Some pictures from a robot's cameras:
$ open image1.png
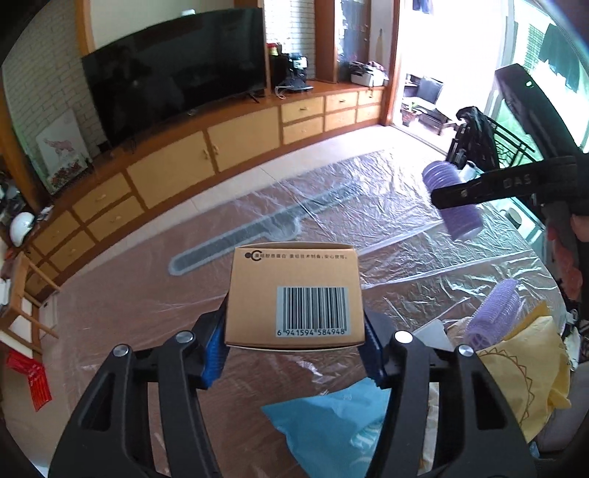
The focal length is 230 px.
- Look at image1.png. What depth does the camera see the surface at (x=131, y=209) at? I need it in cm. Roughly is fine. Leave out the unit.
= 124
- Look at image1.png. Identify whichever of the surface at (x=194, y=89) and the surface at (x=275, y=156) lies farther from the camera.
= surface at (x=275, y=156)
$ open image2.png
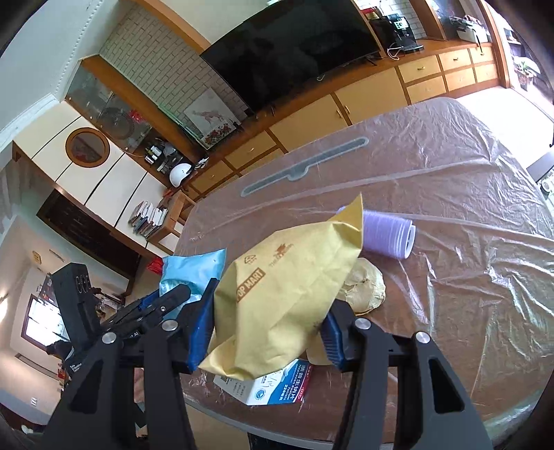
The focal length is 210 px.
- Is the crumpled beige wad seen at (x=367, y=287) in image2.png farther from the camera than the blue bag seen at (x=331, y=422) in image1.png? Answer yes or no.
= Yes.
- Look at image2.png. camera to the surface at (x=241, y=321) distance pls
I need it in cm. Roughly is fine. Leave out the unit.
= 7
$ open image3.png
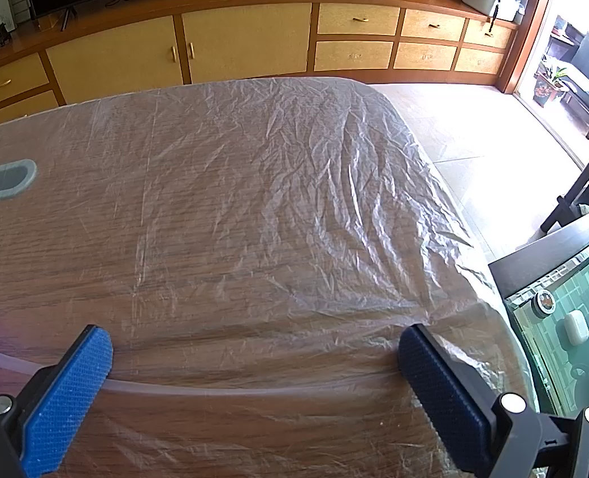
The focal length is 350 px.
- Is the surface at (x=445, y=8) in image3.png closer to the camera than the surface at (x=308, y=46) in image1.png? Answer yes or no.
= Yes.
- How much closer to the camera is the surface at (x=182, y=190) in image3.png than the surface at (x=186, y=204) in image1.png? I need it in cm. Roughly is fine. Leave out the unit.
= 131
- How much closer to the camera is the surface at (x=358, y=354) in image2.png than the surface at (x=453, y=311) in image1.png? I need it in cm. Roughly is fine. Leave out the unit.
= 12
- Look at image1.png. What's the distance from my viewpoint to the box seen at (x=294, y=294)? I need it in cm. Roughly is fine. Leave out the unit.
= 9
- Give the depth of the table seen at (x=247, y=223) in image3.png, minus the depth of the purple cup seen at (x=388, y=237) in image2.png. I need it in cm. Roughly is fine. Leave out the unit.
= -3
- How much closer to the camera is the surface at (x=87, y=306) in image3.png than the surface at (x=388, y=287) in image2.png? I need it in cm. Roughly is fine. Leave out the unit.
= 7
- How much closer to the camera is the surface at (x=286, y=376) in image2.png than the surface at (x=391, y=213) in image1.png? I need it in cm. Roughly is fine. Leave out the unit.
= 13
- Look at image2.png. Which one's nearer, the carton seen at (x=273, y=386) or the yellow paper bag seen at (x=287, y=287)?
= yellow paper bag
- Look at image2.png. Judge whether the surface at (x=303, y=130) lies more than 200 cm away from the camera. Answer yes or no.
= No.
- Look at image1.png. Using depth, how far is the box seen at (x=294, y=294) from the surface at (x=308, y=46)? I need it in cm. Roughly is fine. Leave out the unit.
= 252
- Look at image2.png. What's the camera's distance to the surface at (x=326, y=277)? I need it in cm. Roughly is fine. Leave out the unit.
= 8
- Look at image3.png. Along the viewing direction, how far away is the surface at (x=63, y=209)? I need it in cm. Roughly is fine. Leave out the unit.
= 13
